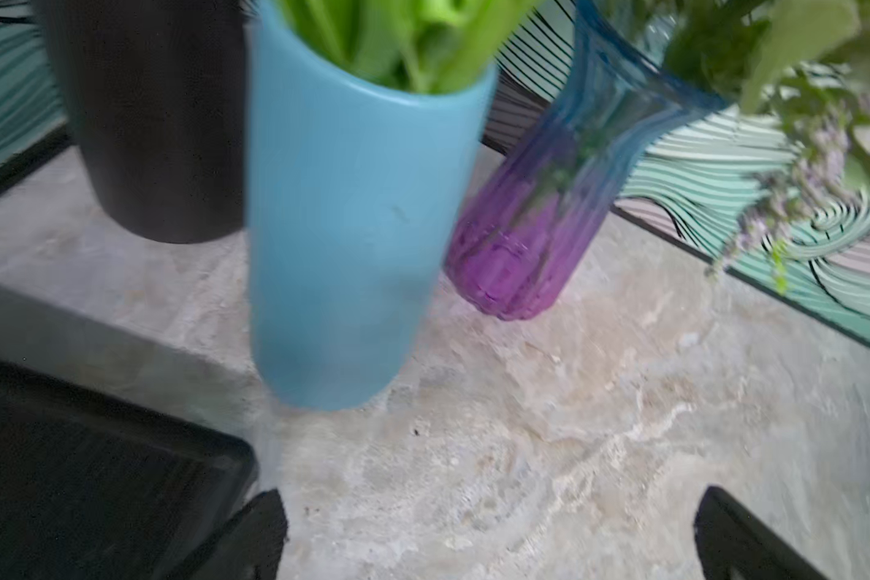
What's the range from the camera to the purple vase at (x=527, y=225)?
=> About 0.294 metres
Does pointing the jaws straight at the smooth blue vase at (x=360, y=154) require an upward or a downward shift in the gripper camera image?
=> Up
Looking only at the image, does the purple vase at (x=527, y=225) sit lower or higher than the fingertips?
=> Higher
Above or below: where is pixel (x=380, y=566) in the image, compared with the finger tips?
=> Below
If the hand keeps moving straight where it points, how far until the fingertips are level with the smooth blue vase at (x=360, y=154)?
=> About 0.056 metres
